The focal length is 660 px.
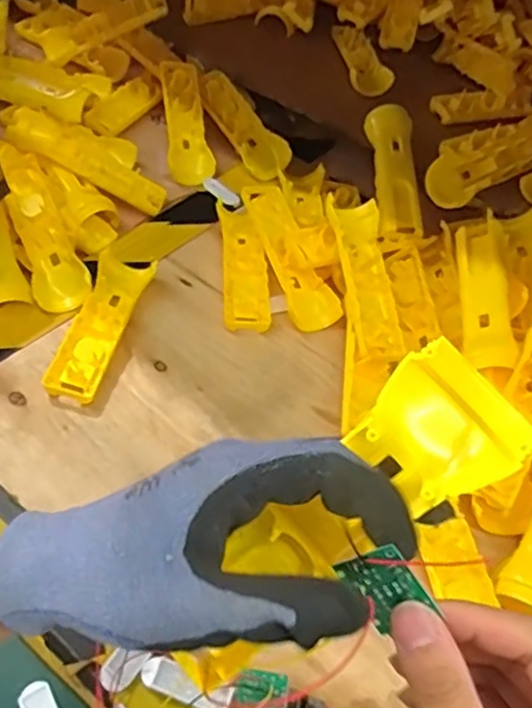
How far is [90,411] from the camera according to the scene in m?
0.526

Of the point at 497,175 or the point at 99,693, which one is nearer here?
the point at 99,693

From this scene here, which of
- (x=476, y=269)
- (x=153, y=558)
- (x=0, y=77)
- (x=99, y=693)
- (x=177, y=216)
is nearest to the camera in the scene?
(x=153, y=558)

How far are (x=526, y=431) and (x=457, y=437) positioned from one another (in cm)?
2.3

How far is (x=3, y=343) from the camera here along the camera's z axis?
1.816ft

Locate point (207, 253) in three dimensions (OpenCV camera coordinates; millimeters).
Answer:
(-59, -98, 661)

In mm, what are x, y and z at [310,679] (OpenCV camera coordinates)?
(30, 220, 431)

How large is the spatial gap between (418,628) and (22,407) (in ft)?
1.280

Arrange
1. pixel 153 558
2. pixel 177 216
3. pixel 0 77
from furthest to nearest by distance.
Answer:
pixel 0 77 > pixel 177 216 > pixel 153 558

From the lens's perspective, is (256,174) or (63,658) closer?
(63,658)

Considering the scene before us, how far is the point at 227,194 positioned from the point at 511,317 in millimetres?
321

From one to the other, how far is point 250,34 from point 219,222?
0.352 meters

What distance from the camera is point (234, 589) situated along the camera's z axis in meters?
0.216

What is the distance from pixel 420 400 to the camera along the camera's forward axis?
0.238m

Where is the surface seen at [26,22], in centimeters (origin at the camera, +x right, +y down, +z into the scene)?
(-31.4, -43.1, 88.3)

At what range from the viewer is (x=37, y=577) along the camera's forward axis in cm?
24.1

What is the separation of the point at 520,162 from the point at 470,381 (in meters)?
0.585

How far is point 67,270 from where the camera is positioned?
1.962 ft

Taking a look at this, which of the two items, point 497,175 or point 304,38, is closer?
point 497,175

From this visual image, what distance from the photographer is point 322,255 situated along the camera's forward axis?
24.98 inches

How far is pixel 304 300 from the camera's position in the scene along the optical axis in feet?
2.077

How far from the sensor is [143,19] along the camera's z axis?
0.826m

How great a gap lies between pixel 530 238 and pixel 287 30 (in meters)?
0.445
